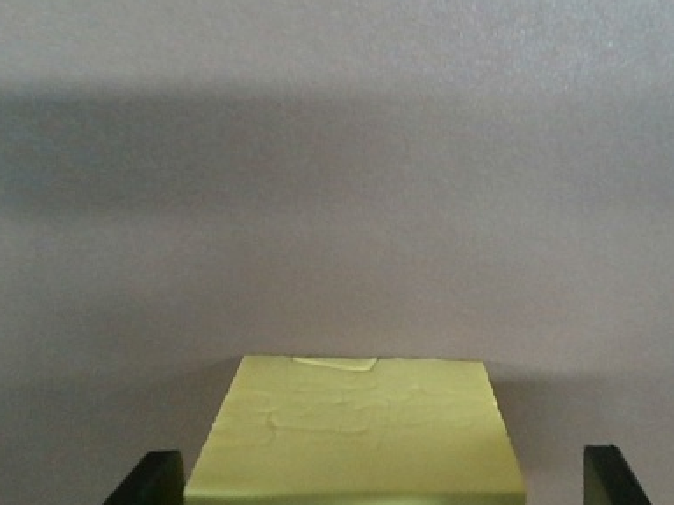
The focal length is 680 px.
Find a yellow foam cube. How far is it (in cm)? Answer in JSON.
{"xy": [353, 493], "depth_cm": 12.5}
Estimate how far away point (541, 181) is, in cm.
17.5
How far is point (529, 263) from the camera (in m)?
0.179
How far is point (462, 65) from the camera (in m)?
0.166
